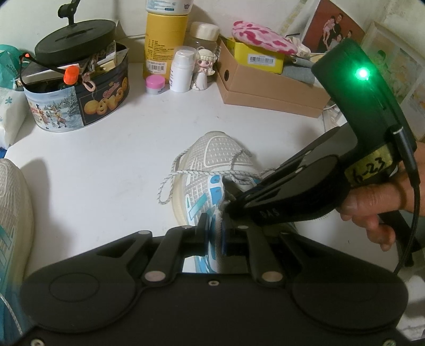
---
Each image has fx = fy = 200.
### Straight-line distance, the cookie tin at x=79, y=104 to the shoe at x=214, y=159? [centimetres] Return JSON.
{"result_cm": 23.5}

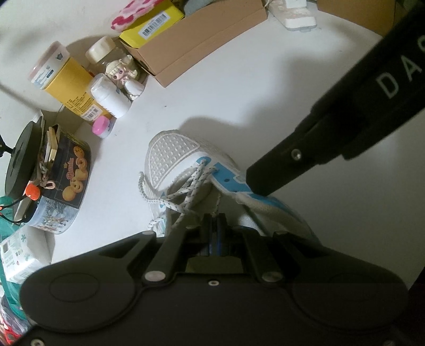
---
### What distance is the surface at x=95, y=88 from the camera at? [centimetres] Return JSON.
{"result_cm": 29.3}

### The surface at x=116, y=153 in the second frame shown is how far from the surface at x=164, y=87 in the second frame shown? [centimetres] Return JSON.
{"result_cm": 15.2}

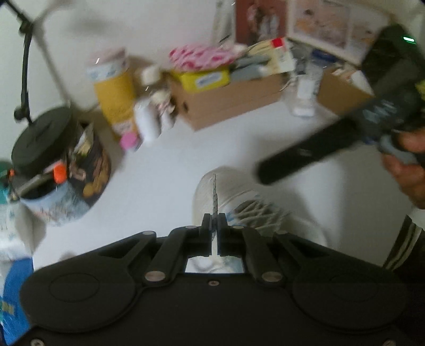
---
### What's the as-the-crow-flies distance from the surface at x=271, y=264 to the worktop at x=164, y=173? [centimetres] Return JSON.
{"result_cm": 33.1}

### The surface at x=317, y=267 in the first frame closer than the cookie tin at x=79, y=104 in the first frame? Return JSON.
{"result": true}

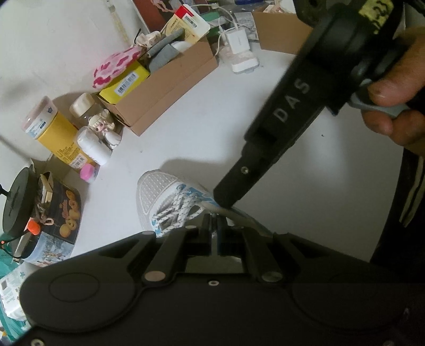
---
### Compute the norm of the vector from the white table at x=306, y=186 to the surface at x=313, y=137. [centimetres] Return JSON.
{"result_cm": 9.0}

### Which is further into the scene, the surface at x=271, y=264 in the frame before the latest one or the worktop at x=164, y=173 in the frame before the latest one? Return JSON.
{"result": "worktop at x=164, y=173 in the frame before the latest one"}

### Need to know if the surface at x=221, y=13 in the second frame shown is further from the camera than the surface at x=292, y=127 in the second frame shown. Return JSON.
{"result": true}

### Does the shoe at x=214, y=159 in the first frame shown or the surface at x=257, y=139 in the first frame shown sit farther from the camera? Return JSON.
{"result": "surface at x=257, y=139 in the first frame shown"}

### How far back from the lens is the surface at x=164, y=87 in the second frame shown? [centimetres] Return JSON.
{"result_cm": 34.3}

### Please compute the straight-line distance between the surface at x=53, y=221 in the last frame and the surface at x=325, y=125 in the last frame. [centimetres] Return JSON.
{"result_cm": 51.4}

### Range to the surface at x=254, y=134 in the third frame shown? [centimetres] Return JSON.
{"result_cm": 44.6}

